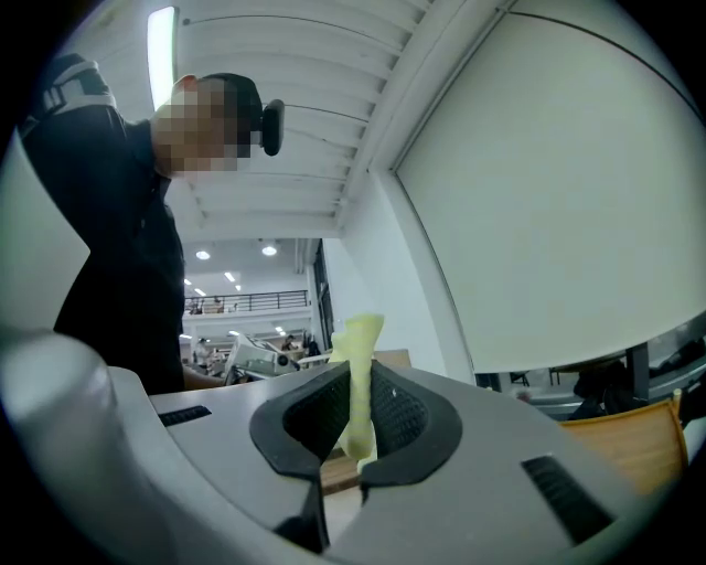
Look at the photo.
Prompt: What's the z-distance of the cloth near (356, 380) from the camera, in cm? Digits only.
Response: 10

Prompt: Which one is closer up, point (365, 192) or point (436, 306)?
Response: point (436, 306)

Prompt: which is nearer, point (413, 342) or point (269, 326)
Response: point (413, 342)

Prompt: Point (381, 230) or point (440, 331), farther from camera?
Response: point (381, 230)

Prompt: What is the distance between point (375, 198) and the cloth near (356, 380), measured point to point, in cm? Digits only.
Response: 158

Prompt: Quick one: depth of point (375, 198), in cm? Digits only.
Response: 144

